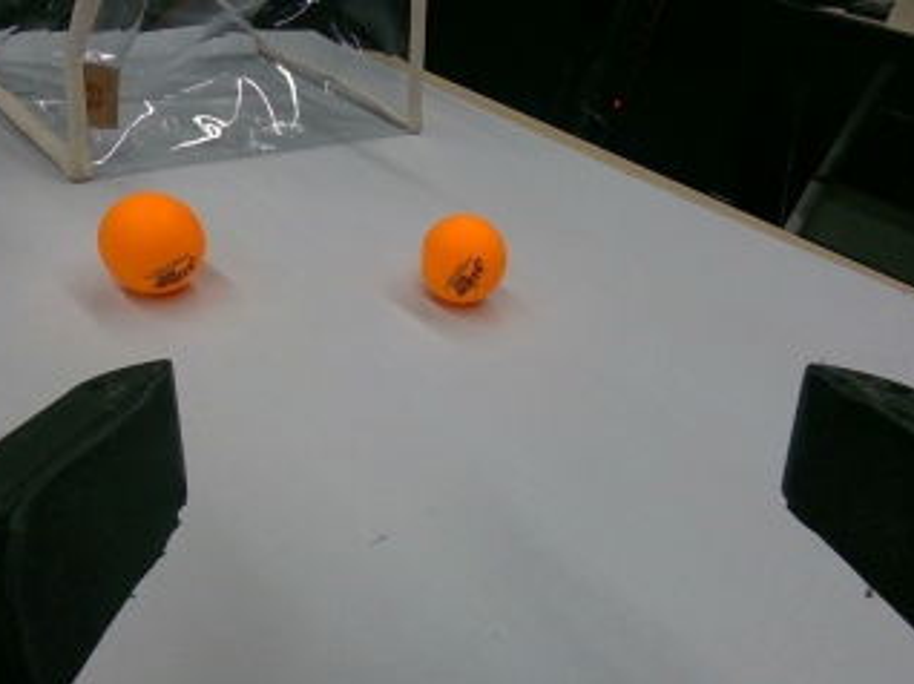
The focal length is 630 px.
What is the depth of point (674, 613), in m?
0.182
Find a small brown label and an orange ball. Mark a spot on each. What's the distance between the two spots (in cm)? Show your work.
Small brown label: at (99, 76), depth ≈ 31.8 cm
Orange ball: at (150, 237), depth ≈ 23.7 cm
Offset across the image ≈ 11.5 cm
Depth offset = 31.8 - 23.7 = 8.1 cm
Distance = √(offset across the image² + depth offset²) = √(11.5² + 8.1²) = 14.1 cm
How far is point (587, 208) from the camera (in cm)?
41.7
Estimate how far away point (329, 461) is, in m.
0.205
